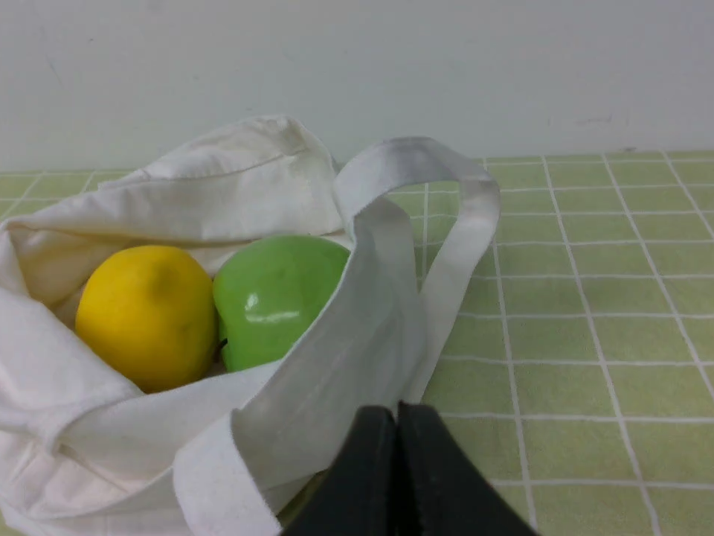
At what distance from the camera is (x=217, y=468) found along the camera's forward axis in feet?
0.729

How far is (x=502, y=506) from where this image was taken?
0.081m

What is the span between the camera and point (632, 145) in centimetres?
57.7

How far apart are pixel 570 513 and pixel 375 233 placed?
0.502ft

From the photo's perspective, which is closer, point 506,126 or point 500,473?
point 500,473

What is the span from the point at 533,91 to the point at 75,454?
1.463ft

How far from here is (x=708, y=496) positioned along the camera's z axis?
29.2 centimetres

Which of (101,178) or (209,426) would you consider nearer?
(209,426)

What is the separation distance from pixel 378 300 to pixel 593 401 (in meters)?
0.134

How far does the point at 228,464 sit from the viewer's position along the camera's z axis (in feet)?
0.724

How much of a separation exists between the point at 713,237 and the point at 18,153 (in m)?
0.584

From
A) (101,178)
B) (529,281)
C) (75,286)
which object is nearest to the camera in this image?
(75,286)

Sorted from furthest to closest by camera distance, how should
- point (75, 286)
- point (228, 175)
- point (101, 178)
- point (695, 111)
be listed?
point (101, 178), point (695, 111), point (228, 175), point (75, 286)

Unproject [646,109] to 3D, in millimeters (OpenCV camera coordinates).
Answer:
(239, -131, 557)

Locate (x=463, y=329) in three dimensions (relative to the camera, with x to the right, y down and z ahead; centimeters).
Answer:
(6.3, 3.6, 39.7)

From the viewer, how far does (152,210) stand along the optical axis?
0.354m

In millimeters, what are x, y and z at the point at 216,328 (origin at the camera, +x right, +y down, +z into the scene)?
(-67, 29, 324)

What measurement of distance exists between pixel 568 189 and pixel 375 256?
0.291 m

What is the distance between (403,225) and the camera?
354 mm

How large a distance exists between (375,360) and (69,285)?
162mm

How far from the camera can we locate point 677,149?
576mm

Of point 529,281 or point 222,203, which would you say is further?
point 529,281

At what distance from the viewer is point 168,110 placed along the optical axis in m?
0.593
